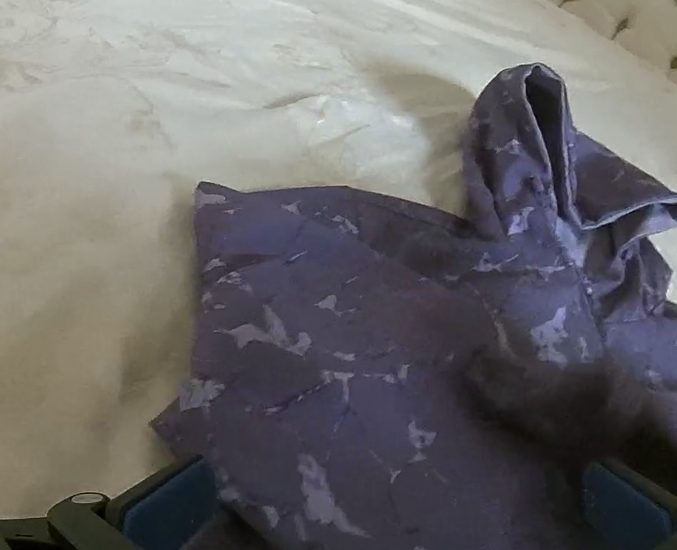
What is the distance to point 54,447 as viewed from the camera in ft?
0.536

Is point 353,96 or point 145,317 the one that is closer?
point 145,317

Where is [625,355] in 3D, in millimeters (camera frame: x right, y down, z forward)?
(188, 51, 348)

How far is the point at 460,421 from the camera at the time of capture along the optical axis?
23.6 cm

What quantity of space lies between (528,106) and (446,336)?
208 millimetres

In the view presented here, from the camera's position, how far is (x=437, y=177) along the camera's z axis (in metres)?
0.417

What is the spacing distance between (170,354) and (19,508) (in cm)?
8.7

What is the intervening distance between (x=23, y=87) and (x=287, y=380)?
0.812ft

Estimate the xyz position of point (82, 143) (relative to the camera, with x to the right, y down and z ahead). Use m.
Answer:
(-0.137, -0.072, 0.285)

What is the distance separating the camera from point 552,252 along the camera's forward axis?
0.376m

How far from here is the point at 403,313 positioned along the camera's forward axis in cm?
27.3

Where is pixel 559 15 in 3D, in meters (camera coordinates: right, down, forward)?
(0.470, -0.586, 1.137)

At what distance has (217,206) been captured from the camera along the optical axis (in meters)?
0.278

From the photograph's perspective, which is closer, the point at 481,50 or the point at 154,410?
the point at 154,410

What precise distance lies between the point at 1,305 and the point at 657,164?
0.811 m

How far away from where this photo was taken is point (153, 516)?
0.337 ft

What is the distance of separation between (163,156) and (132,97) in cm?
6.3

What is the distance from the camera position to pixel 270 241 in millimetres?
272

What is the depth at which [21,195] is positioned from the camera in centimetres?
24.1

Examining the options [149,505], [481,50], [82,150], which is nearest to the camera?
[149,505]

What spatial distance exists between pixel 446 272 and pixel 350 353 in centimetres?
10.8

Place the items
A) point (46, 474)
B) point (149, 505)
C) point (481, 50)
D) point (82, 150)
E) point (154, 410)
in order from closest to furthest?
point (149, 505), point (46, 474), point (154, 410), point (82, 150), point (481, 50)

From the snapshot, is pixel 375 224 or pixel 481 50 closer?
pixel 375 224
